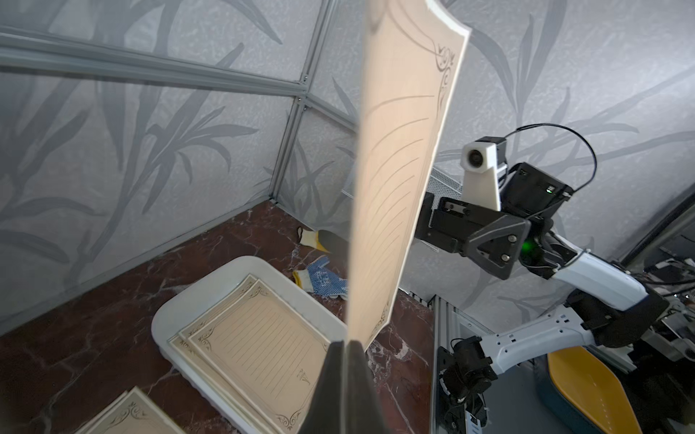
Operator: So is the surface at (495, 120) further from the camera than 200 cm, would you say? (yes/no)
Robot: no
Operator: So is the surface at (258, 205) further from the camera than 100 cm, would you say? (yes/no)
Robot: no
Operator: So is the surface at (514, 33) further from the camera than 34 cm, would you say? (yes/no)
Robot: yes
